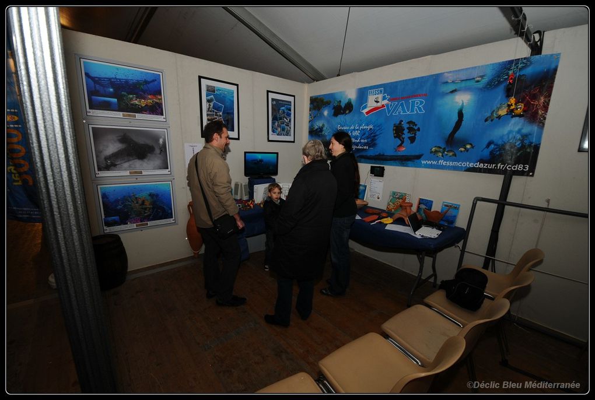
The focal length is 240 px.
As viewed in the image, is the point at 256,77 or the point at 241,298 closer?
the point at 241,298

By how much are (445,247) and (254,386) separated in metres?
2.56

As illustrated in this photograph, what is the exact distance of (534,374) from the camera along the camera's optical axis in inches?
75.3

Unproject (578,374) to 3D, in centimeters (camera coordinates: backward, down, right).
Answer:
(-192, 140, 226)

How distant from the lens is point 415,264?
3289 mm

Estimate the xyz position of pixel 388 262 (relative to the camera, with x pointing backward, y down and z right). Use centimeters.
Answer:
(-358, 94, 137)

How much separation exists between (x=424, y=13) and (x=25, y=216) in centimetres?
441

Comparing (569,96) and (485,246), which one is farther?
(485,246)

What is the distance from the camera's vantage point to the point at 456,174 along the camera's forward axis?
286cm

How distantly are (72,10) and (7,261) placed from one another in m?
3.06

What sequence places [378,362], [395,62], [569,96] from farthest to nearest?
[395,62]
[569,96]
[378,362]

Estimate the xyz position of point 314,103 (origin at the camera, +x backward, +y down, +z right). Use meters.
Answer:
(-4.36, -1.76, 0.31)

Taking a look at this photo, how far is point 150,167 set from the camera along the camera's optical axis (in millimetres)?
3074

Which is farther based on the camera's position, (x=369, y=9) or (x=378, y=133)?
(x=378, y=133)

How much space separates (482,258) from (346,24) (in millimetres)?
3085

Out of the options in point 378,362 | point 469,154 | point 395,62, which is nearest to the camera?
point 378,362

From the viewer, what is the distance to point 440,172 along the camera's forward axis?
2.98 m

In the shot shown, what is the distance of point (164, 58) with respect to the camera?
298 cm

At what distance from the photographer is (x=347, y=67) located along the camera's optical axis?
12.1 ft

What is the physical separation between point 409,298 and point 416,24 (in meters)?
2.89

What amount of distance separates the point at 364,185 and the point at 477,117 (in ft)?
5.34

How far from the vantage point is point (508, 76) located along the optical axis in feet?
7.88

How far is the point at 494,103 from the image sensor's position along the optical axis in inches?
98.6
